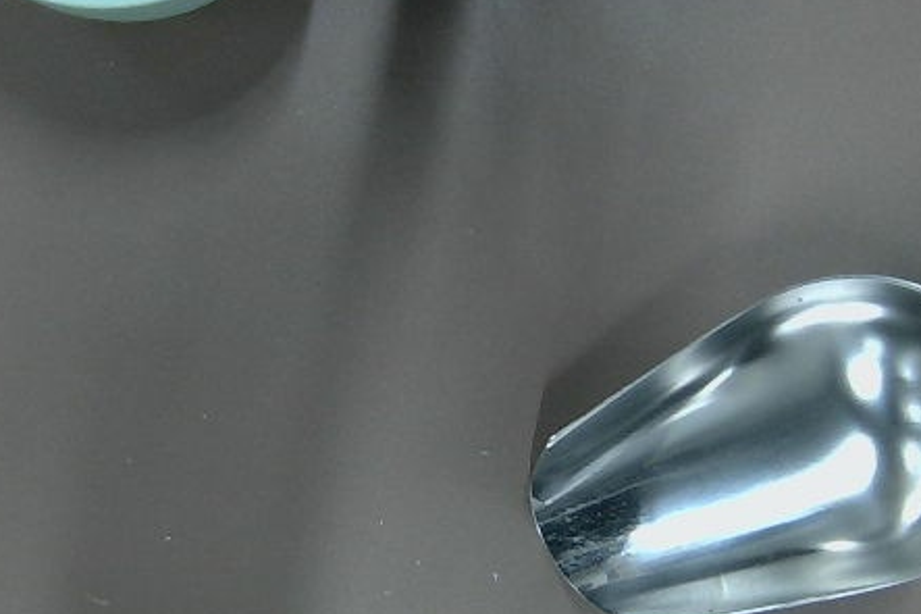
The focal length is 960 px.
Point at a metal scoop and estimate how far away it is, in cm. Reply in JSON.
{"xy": [824, 448], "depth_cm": 30.5}
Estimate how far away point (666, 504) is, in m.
0.314
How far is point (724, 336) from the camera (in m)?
0.302
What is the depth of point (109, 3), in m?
0.285
